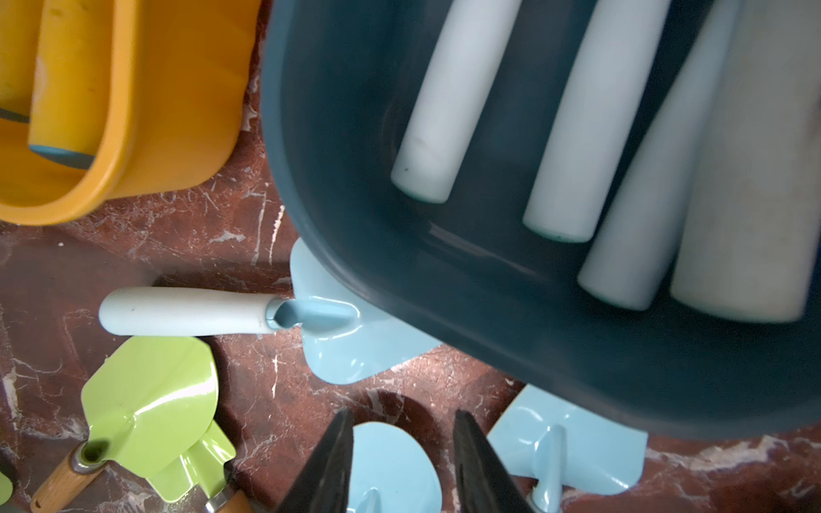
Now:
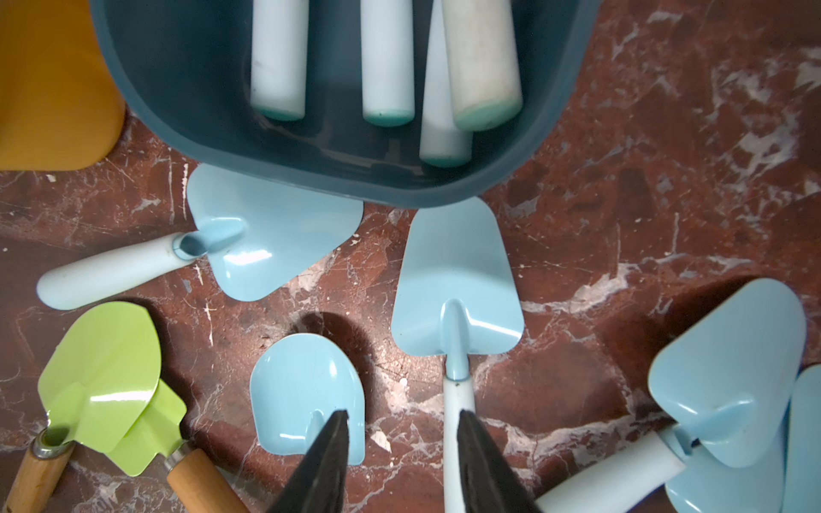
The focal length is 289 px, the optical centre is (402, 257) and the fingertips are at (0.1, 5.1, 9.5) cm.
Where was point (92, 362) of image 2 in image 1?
[143, 388]
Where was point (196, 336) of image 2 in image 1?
[257, 383]
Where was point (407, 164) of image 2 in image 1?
[551, 277]
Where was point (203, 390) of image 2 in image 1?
[254, 436]
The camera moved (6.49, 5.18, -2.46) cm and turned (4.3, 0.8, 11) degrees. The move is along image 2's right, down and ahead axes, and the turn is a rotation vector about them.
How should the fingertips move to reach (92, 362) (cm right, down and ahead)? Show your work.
In image 1: (143, 388)
Lens distortion: small
Without the rotation = (143, 388) rotated by (-4.3, -0.8, -11) degrees = (157, 468)
Shift in y = 468 − 362 = 106 px
Pixels from centre = 468 − 257 = 211 px
Depth = (focal length × move down − pixels from centre × move ahead) ÷ shift = (289 × 5.18 − 211 × (-2.46)) ÷ 106 = (1497.02 − (-519.06)) ÷ 106 = 2016.08 ÷ 106 = 19.0 cm
Right of the camera ≈ -20.5 cm
Down from the camera ≈ 6.5 cm
From the fingertips = (right, down, depth) − fingertips = (-20.5, 6.5, 19.0) − (0.1, 5.1, 9.5) = (-20.6, 1.4, 9.5) cm
Would the fingertips close on that exact spot? no
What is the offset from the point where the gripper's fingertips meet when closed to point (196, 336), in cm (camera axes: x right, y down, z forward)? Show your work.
In image 1: (257, 383)
Lens distortion: small
Without the rotation = (257, 383) rotated by (-4.3, -0.8, -11) degrees = (276, 438)
Shift in y = 438 − 336 = 102 px
Pixels from centre = 438 − 257 = 181 px
Depth = (focal length × move down − pixels from centre × move ahead) ÷ shift = (289 × 5.18 − 181 × (-2.46)) ÷ 102 = (1497.02 − (-445.26)) ÷ 102 = 1942.28 ÷ 102 = 19.0 cm
Right of the camera ≈ -13.6 cm
Down from the camera ≈ 4.8 cm
From the fingertips = (right, down, depth) − fingertips = (-13.6, 4.8, 19.0) − (0.1, 5.1, 9.5) = (-13.7, -0.3, 9.5) cm
Would the fingertips close on that exact spot? no
